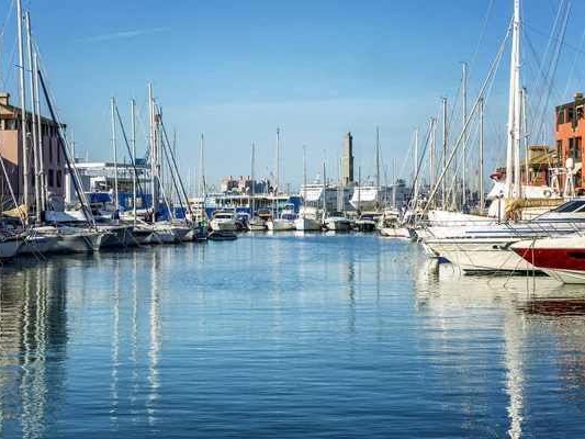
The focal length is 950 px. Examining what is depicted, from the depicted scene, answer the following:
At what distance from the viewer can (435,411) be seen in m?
15.5

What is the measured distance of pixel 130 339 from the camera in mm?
23562

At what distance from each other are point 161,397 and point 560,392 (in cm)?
699

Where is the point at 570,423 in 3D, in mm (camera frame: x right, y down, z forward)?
(4251, 3117, 14654)

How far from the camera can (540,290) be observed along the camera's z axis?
113 ft

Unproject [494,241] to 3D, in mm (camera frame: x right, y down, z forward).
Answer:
(8310, 926, 39353)

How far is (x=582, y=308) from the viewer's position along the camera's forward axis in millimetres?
28638

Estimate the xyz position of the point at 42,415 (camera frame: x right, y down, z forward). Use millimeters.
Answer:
(-4026, 3152, 15296)

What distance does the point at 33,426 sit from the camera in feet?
47.8

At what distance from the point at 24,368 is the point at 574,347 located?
1207 cm

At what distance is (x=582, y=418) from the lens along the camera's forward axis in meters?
14.9

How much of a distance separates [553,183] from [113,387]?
146ft

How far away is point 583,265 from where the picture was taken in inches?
1316

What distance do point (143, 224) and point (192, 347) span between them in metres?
57.9

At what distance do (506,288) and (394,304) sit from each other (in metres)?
6.18

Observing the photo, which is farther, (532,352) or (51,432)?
(532,352)

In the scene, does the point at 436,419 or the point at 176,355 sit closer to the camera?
the point at 436,419

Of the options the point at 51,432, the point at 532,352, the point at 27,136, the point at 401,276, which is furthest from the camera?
the point at 27,136

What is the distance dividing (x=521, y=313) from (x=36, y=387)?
15583 mm

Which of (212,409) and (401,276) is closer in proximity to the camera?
(212,409)

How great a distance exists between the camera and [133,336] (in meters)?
24.2

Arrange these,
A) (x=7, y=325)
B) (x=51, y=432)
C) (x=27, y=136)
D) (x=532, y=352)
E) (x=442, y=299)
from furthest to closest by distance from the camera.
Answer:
(x=27, y=136)
(x=442, y=299)
(x=7, y=325)
(x=532, y=352)
(x=51, y=432)

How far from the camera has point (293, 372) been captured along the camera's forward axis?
18.8 metres
